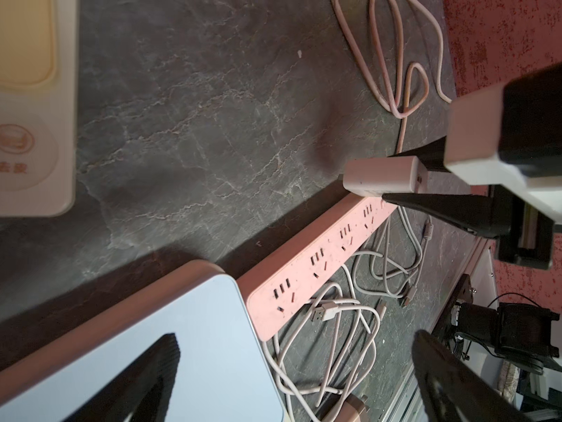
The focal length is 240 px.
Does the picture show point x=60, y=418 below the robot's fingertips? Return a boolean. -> True
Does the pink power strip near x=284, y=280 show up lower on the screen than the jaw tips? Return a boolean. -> False
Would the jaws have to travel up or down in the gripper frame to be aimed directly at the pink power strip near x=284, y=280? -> down
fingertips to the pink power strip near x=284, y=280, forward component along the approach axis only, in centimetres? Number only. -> 8.1
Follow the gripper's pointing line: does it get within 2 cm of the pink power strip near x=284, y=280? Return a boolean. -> False
